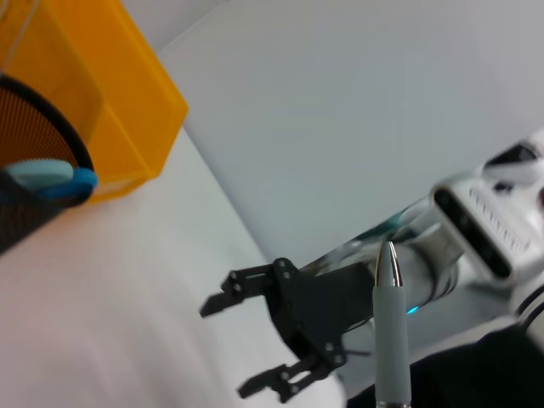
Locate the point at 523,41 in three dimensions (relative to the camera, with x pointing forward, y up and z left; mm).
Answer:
(683, 216, -336)

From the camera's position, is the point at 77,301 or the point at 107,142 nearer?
the point at 77,301

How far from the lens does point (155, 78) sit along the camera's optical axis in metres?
0.451

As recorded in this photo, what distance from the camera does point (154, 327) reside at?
44.9 centimetres

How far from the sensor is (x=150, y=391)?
1.319ft

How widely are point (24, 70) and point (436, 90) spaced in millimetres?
549

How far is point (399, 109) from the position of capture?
28.88 inches

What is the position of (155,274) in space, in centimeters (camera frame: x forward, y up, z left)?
(49.8, -6.5, 10.5)

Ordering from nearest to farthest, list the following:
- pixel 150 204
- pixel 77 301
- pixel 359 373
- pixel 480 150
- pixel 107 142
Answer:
pixel 77 301 → pixel 107 142 → pixel 150 204 → pixel 480 150 → pixel 359 373

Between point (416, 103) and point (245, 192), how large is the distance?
0.933ft

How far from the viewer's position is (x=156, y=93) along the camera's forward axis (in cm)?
45.2

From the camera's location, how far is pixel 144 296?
1.519 feet

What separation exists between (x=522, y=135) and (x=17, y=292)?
0.643 m

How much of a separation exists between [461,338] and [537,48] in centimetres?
146.0

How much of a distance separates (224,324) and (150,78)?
0.887 feet

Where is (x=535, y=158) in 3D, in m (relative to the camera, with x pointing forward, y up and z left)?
(1.905, 0.174, -0.980)

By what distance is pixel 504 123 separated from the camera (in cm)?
70.5

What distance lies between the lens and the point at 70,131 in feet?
0.995

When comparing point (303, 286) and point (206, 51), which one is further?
point (206, 51)

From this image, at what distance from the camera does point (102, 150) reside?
463mm

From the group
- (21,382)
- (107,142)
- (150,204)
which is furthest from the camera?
(150,204)
